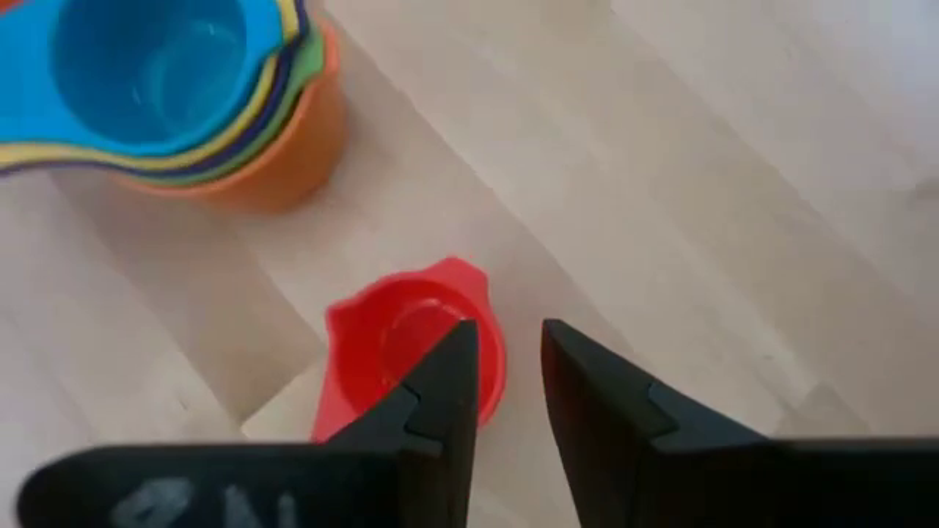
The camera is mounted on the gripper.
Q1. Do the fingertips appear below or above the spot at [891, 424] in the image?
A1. Above.

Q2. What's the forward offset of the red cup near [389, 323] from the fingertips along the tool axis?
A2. 0.065 m.

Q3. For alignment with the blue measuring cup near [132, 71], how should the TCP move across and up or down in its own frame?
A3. 0.123 m left; 0.060 m up.

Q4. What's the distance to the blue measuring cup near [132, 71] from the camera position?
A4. 0.158 m.

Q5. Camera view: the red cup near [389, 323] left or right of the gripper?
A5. Left.

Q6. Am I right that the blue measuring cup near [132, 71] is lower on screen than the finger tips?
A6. No.

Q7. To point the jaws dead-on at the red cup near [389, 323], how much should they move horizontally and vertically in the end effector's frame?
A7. 0.041 m left; 0.029 m down.

